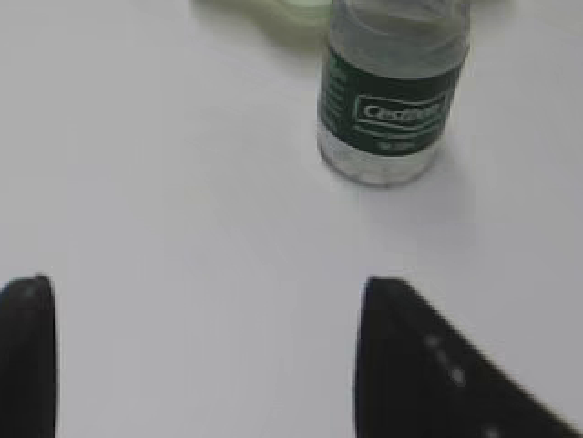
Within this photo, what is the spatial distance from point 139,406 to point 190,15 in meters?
0.241

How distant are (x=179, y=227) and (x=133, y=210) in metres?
0.024

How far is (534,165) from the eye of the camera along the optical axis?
471 mm

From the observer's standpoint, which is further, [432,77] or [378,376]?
[432,77]

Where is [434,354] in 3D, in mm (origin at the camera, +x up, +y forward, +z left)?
(-14, 100, -15)

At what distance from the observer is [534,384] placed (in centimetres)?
40.0

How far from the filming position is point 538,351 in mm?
409

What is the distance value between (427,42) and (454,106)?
11.7 cm

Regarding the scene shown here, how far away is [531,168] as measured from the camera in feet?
1.540

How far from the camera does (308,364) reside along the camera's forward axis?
1.294 feet

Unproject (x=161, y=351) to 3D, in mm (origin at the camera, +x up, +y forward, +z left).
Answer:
(-56, 390, 56)

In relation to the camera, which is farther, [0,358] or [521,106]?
[521,106]

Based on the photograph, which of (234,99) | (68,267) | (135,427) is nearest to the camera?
(135,427)

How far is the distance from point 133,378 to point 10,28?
0.232 m

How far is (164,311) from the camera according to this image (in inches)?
15.81

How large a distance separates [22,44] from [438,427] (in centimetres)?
44.8

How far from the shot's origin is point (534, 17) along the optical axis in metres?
0.539

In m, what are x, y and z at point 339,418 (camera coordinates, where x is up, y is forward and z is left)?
(-0.079, 0.382, -0.018)

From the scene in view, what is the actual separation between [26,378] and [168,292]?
0.308m

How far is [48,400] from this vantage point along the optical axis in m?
0.114

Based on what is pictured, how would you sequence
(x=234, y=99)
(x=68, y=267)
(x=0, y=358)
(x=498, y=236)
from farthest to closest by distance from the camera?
1. (x=234, y=99)
2. (x=498, y=236)
3. (x=68, y=267)
4. (x=0, y=358)

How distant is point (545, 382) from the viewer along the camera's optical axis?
40.1 cm

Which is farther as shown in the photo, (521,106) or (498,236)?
(521,106)
